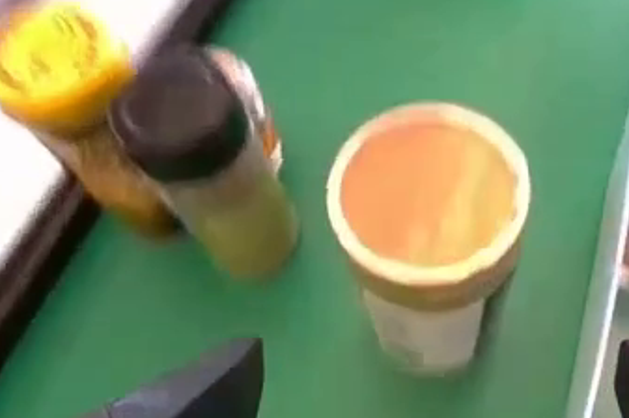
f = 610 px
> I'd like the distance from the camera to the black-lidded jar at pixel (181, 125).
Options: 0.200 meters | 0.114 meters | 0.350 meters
0.200 meters
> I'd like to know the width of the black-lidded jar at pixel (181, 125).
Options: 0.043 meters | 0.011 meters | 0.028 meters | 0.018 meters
0.043 meters
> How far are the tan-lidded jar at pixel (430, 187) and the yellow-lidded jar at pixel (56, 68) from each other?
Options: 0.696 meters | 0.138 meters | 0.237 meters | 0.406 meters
0.138 meters
